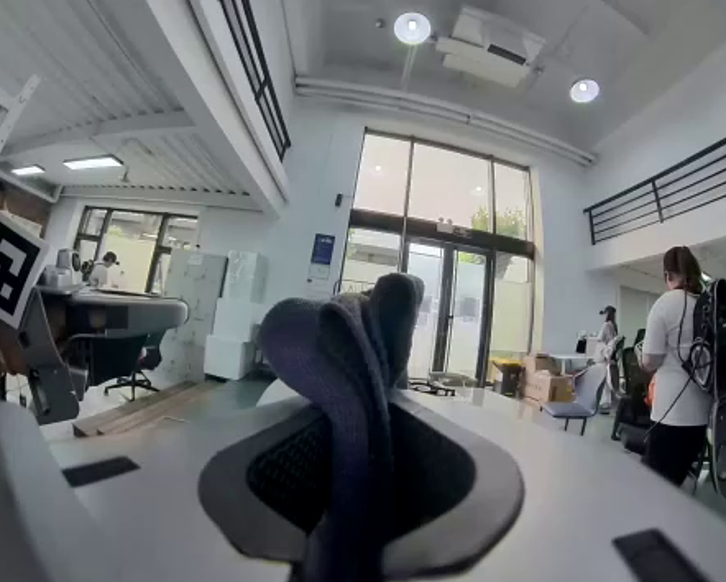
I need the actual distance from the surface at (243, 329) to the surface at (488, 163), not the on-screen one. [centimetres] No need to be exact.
Around 484 cm.

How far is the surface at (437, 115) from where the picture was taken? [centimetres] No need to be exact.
Around 356 cm.

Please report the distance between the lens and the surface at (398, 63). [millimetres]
Around 3472 mm.

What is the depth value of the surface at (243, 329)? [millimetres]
Around 2854 mm.

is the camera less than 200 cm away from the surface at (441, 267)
No.

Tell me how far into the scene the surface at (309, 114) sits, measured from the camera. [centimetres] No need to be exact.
Around 359 cm.

